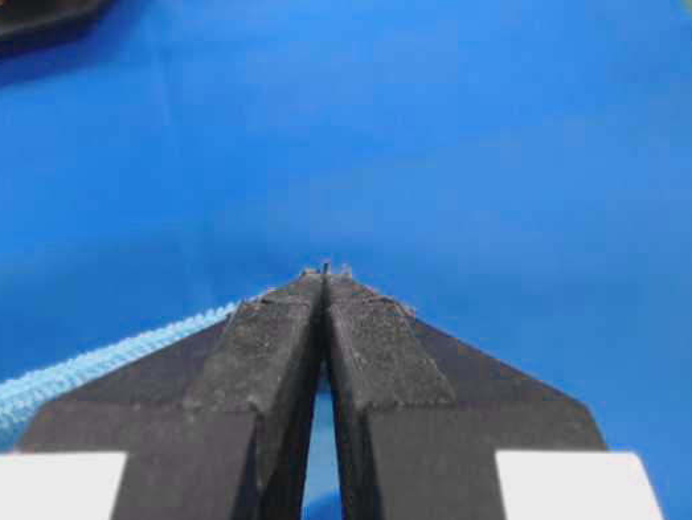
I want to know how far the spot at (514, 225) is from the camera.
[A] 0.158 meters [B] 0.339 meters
[B] 0.339 meters
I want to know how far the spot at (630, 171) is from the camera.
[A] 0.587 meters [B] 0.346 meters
[B] 0.346 meters
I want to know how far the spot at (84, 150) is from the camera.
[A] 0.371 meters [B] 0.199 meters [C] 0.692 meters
[A] 0.371 meters
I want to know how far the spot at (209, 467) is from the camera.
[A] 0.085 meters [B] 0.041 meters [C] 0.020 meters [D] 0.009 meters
[A] 0.085 meters
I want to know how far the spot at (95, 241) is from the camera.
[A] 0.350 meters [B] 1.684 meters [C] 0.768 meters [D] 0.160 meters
[A] 0.350 meters
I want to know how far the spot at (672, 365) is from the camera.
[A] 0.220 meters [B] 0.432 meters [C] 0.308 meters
[C] 0.308 meters
